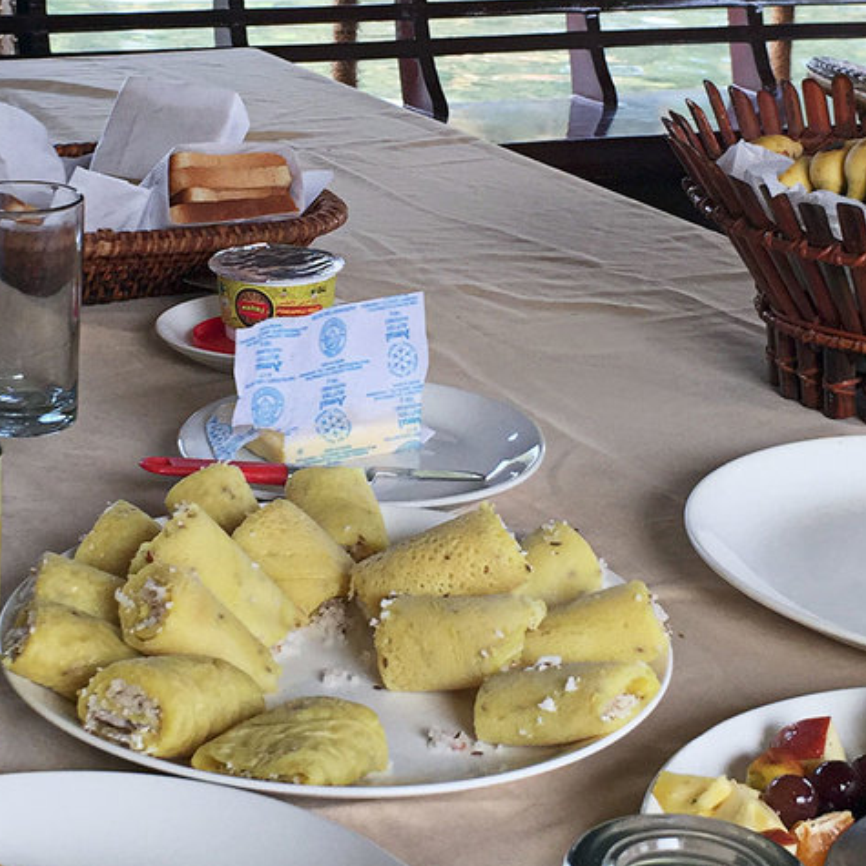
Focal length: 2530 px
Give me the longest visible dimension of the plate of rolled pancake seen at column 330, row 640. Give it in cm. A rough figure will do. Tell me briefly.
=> My estimate is 24 cm.
